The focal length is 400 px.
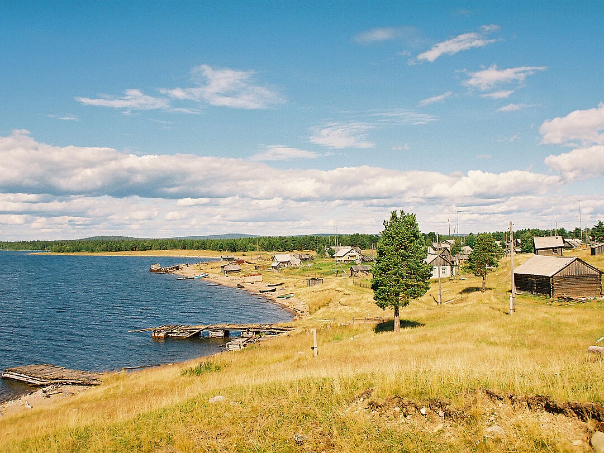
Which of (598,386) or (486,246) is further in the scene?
(486,246)

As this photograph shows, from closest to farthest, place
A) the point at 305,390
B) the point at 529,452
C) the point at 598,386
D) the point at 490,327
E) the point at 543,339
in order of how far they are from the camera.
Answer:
the point at 529,452
the point at 598,386
the point at 305,390
the point at 543,339
the point at 490,327

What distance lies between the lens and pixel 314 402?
13082 mm

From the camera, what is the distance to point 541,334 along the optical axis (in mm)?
28555

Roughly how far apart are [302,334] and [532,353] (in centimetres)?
2562

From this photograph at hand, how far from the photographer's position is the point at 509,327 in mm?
31686

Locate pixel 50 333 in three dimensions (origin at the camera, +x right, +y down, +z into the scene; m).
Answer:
(-34.23, 14.56, 53.97)

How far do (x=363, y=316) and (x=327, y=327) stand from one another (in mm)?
11702

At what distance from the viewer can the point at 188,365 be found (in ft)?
119

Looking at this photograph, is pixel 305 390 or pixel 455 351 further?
pixel 455 351

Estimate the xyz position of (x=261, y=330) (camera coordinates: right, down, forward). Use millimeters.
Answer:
(-5203, 13443, 51600)

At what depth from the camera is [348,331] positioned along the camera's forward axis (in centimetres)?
4195

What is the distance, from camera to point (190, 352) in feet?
150

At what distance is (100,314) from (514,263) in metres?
75.8

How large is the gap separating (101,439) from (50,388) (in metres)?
26.1

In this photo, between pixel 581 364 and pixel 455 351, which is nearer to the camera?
pixel 581 364

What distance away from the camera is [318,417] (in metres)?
12.0

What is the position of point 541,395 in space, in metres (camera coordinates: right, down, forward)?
(6.60, 4.67, 11.14)

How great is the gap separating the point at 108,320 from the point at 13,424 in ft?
145

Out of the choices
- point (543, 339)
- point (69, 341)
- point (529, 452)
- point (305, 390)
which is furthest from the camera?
point (69, 341)

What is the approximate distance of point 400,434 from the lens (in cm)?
1050

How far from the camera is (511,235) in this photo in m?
34.1

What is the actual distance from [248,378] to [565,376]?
1346cm
